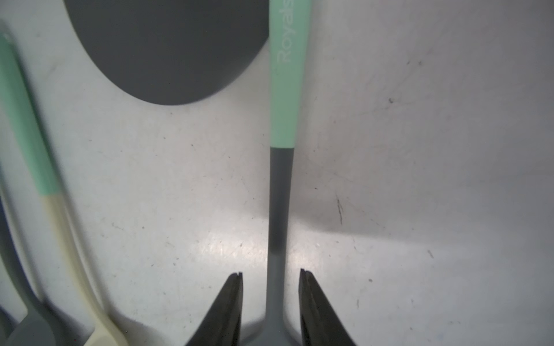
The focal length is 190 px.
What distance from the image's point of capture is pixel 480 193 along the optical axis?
9.5cm

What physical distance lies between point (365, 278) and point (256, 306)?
76 millimetres

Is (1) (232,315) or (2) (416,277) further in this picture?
(2) (416,277)

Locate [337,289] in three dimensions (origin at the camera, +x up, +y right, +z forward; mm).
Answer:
(-68, 43, 121)

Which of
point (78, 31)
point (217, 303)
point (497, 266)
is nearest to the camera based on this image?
point (217, 303)

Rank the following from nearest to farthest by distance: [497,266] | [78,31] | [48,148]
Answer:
[497,266] < [78,31] < [48,148]

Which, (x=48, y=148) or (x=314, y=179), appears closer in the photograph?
(x=314, y=179)

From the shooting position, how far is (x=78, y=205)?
15.4 centimetres

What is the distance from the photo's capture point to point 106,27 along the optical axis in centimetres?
11.6

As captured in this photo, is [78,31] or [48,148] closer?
[78,31]

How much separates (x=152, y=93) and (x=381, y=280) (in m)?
0.173

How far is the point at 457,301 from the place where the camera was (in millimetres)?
107

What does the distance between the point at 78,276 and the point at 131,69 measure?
15.6 centimetres

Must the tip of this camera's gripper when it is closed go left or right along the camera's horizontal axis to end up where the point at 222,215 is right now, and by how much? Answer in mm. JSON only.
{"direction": "left", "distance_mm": 32}

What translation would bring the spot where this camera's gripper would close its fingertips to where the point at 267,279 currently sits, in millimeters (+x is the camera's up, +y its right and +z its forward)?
(-15, -1, 32)

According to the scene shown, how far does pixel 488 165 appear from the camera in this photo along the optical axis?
3.61 inches

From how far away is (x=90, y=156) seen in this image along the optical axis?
142mm

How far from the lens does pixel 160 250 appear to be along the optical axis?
146 mm

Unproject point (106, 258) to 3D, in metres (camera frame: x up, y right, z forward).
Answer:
(-0.066, -0.134, 0.160)

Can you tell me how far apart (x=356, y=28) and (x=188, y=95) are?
95 mm

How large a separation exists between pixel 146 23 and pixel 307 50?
3.63 inches

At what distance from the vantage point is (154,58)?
0.372 feet

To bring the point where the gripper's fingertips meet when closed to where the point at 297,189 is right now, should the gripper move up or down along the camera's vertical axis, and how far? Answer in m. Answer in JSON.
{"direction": "up", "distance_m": 0.042}

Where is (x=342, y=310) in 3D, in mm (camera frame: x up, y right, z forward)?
(-82, 47, 124)

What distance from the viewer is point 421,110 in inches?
3.67

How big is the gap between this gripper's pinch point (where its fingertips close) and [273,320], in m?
0.055

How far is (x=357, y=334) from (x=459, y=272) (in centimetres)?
6.9
